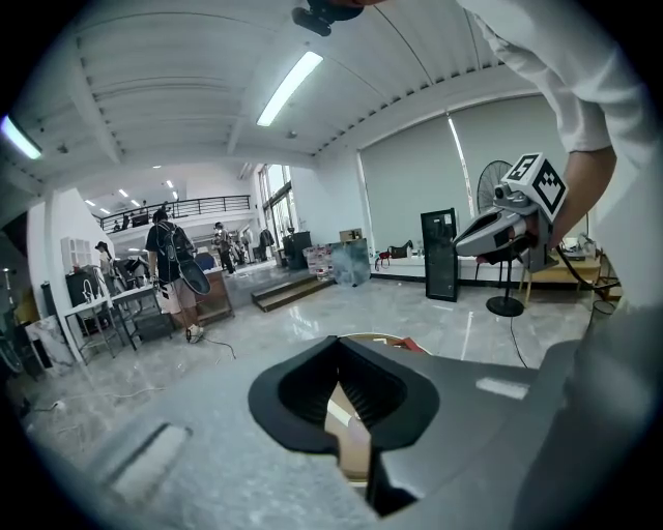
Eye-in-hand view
The real-world distance between point x=422, y=269 and point x=359, y=209 is approximately 151 centimetres.
The depth of point x=422, y=269 is 223 centimetres.
Seen from the camera, point x=257, y=187 lies at a depth of 607 centimetres.
The distance of point x=318, y=156 from point x=257, y=187 is about 431 centimetres.
Point x=426, y=204 appears at a camera distance of 211 centimetres.
From where the picture was taken, point x=214, y=326 is about 181 centimetres away.
The z-distance from the camera to point x=370, y=186 is 270 centimetres.
Point x=318, y=156 lies at roughly 310 centimetres from the camera.
